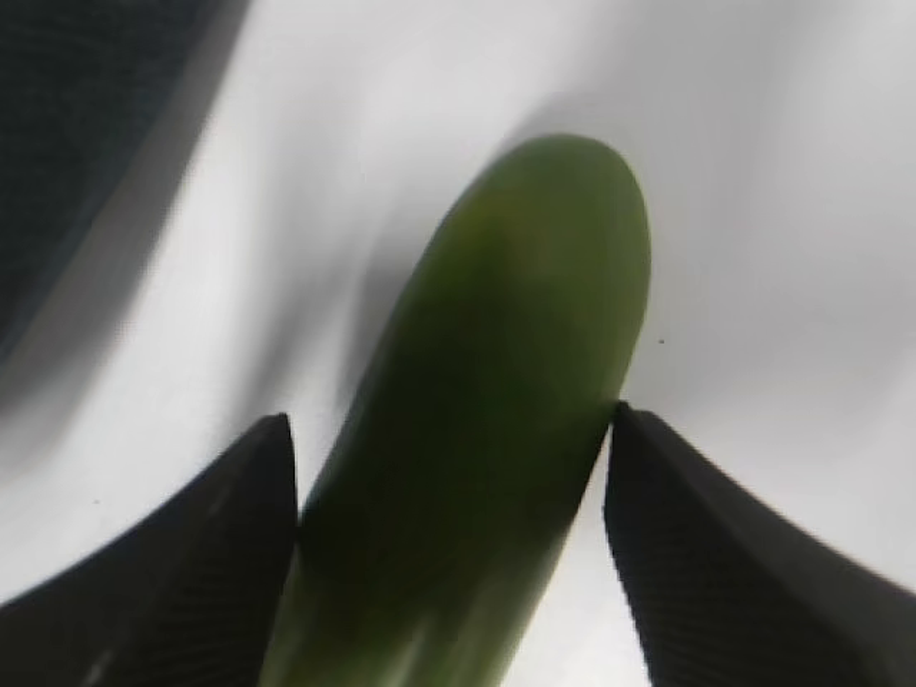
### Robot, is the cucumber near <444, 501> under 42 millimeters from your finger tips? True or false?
True.

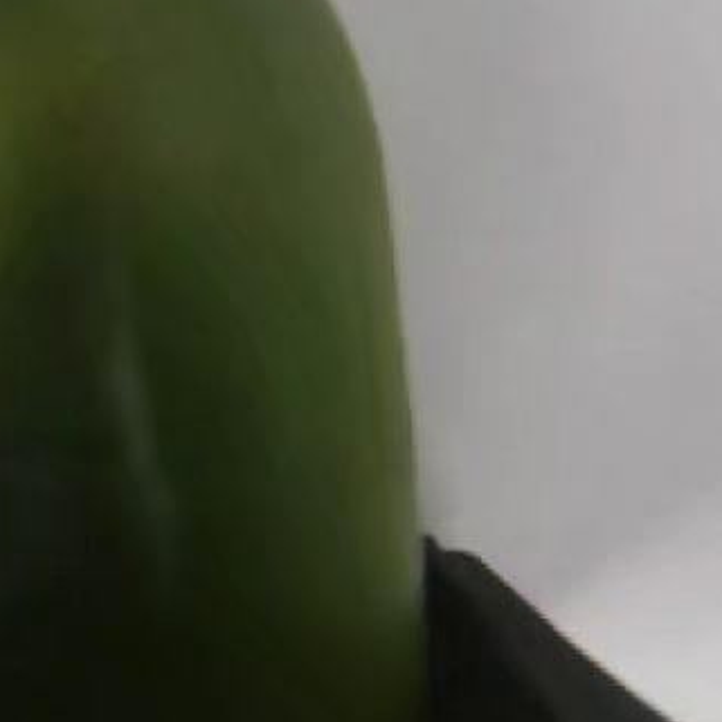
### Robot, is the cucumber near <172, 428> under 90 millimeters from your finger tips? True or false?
True.

